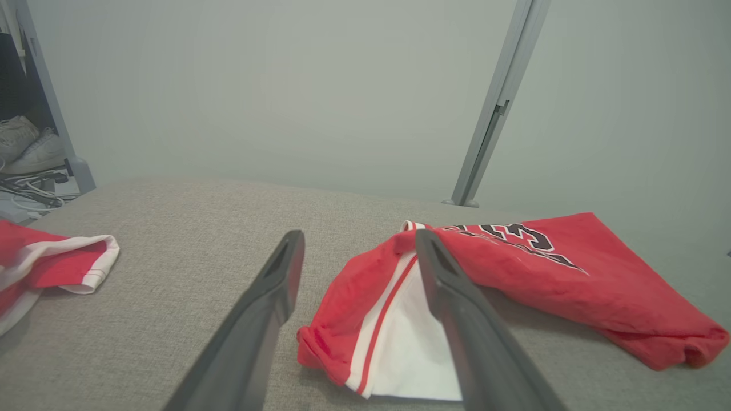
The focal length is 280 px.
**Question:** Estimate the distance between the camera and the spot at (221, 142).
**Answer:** 0.643 m

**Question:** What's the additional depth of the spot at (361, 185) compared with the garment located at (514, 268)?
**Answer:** 0.516 m

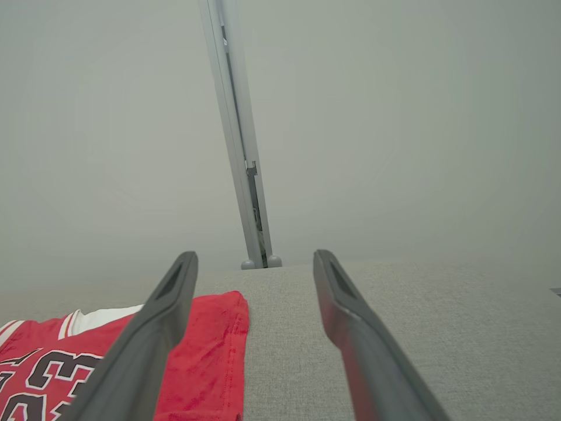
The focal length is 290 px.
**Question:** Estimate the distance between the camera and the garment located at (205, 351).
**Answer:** 0.265 m

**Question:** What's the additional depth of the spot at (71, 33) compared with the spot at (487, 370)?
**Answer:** 0.372 m

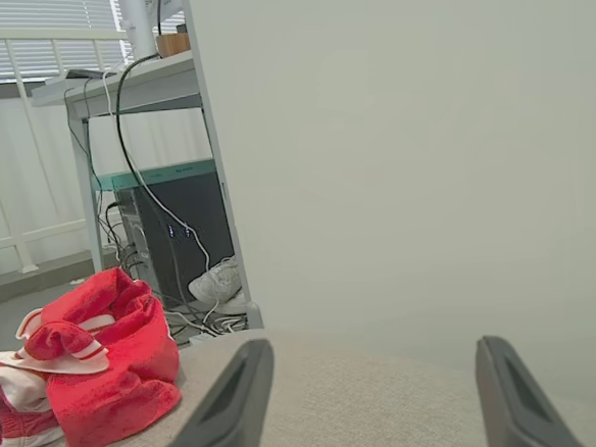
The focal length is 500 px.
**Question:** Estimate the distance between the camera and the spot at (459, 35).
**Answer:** 0.669 m

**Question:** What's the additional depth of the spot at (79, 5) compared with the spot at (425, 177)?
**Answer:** 1.741 m

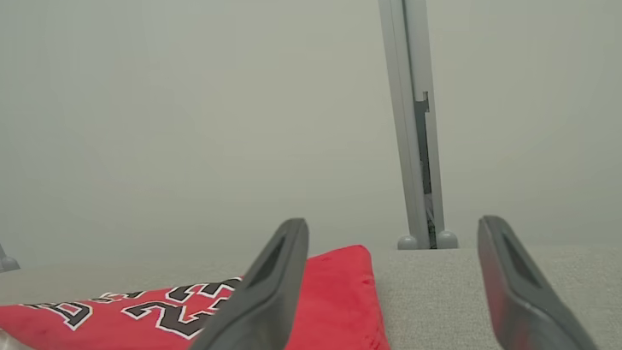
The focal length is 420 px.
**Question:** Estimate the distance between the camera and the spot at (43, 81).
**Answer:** 0.901 m

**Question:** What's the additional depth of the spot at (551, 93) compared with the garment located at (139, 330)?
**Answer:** 0.309 m

